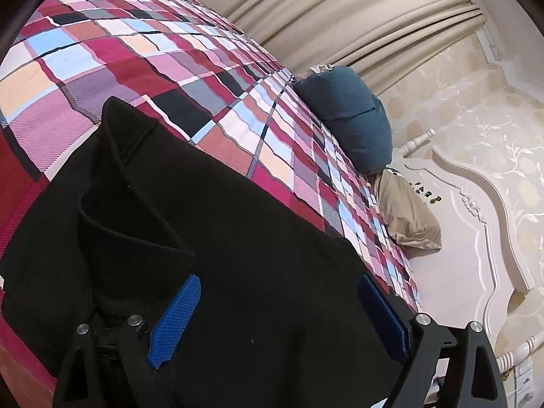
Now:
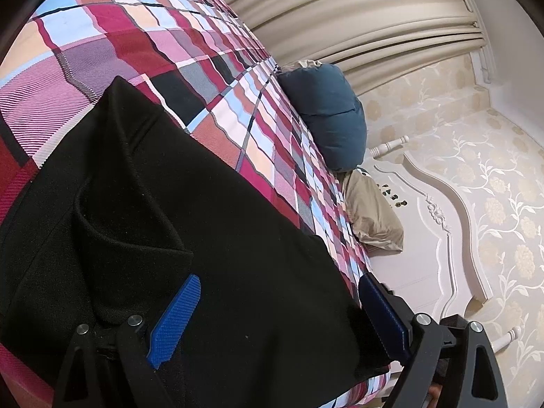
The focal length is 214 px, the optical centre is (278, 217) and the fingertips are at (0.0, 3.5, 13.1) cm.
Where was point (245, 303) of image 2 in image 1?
[253, 307]
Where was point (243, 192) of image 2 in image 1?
[250, 195]
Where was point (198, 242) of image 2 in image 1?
[201, 242]
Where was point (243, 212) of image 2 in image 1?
[251, 215]
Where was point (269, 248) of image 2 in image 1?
[282, 251]
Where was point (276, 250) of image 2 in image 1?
[291, 252]
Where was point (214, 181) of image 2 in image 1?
[217, 185]
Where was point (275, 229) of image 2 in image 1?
[290, 231]
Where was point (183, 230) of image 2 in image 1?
[185, 234]
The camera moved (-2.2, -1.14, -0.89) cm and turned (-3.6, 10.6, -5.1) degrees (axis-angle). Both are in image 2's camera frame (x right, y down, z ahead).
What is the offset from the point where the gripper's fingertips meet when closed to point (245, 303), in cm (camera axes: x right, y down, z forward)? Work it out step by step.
Match in image 1: (253, 307)
Lens distortion: small
With the camera's turn undone = (253, 307) rotated by (3.6, -10.6, 5.1) degrees = (205, 291)
Parallax in x = 205 − 245 = -40 px
Pixels from centre = 205 − 278 = -73 px
Depth = (focal length × move right − pixels from centre × move ahead) ÷ parallax = (214 × (-2.2) − (-73) × (-0.89)) ÷ (-40) = (-470.8 − 64.97) ÷ (-40) = -535.77 ÷ (-40) = 13.4 cm
Right of the camera ≈ -2.2 cm
Down from the camera ≈ 5.7 cm
From the fingertips = (right, down, depth) − fingertips = (-2.2, 5.7, 13.4) − (0.0, 3.5, 13.1) = (-2.2, 2.2, 0.3) cm
Between the fingers? no
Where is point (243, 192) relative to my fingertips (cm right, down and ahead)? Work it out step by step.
Match in image 1: (250, 195)
Lens distortion: small
With the camera's turn undone = (250, 195) rotated by (3.6, -10.6, 5.1) degrees = (211, 176)
Parallax in x = 211 − 243 = -32 px
Pixels from centre = 211 − 278 = -67 px
Depth = (focal length × move right − pixels from centre × move ahead) ÷ parallax = (214 × (-2.2) − (-67) × (-0.89)) ÷ (-32) = (-470.8 − 59.63) ÷ (-32) = -530.43 ÷ (-32) = 16.6 cm
Right of the camera = (x − centre x) × depth ÷ focal length = (243 − 278) × 16.6 ÷ 214 = -2.7 cm
Down from the camera = (y − centre y) × depth ÷ focal length = (192 − 217) × 16.6 ÷ 214 = -1.9 cm
From the fingertips = (right, down, depth) − fingertips = (-2.7, -1.9, 16.6) − (0.0, 3.5, 13.1) = (-2.7, -5.4, 3.5) cm
Between the fingers? no
